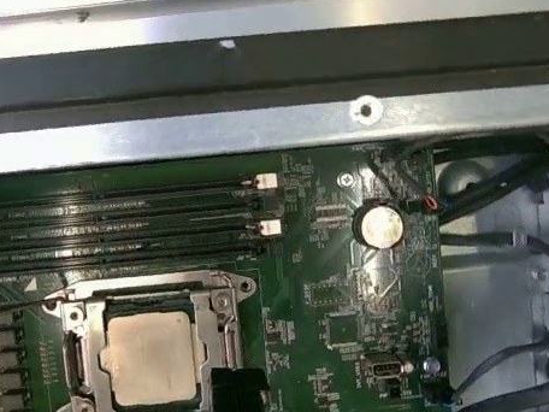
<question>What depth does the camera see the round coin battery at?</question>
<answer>22.8 cm.</answer>
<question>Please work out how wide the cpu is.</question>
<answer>4.5 cm.</answer>
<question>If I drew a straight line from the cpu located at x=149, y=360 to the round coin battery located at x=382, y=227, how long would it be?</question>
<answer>12.8 cm.</answer>
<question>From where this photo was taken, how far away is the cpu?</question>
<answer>22.7 cm.</answer>
